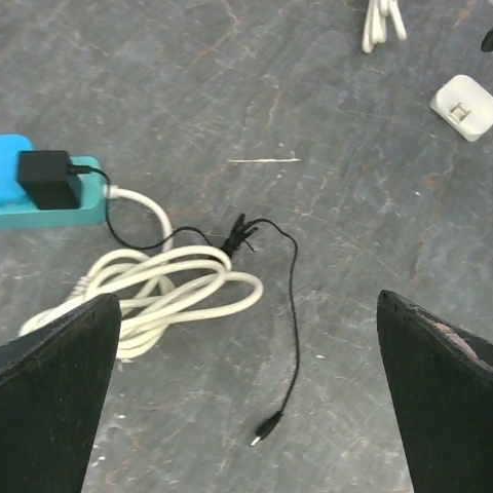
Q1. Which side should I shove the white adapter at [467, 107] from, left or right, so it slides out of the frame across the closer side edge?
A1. Left.

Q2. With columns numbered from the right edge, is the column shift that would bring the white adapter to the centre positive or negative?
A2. Positive.

